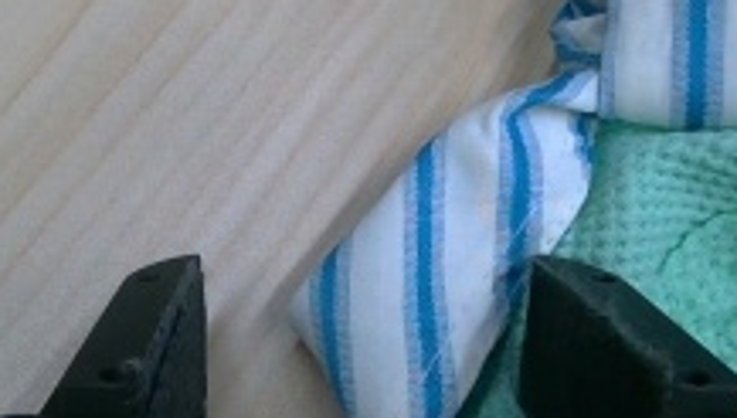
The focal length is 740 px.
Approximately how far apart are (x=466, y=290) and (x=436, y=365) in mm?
11

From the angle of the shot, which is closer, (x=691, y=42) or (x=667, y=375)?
(x=667, y=375)

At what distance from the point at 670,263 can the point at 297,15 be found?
78 millimetres

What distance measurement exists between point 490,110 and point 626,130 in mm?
21

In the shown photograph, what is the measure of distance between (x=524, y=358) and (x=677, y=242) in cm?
2.5

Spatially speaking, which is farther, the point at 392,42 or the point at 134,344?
the point at 392,42

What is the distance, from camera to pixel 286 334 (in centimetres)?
11.2

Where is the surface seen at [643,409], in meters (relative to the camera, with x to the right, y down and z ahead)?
(0.026, 0.019, 0.072)

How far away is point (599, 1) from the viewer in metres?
0.122

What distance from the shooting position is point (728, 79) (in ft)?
0.358

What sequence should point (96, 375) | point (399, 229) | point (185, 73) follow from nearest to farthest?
1. point (96, 375)
2. point (399, 229)
3. point (185, 73)

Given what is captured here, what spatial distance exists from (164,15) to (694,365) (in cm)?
10.5

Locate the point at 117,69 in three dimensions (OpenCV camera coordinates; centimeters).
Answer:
(-4.4, -2.5, 12.8)

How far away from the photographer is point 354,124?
12.9 cm

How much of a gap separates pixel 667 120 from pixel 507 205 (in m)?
0.028

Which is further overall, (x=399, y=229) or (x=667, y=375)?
(x=399, y=229)

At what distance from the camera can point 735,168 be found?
0.338 ft

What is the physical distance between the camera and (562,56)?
0.422ft

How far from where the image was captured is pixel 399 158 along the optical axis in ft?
0.416

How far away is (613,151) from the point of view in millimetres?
111

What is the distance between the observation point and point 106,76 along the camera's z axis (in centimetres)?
12.8

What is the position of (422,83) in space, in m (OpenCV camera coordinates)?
(0.009, -0.022, 0.134)

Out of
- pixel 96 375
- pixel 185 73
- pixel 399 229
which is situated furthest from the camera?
pixel 185 73
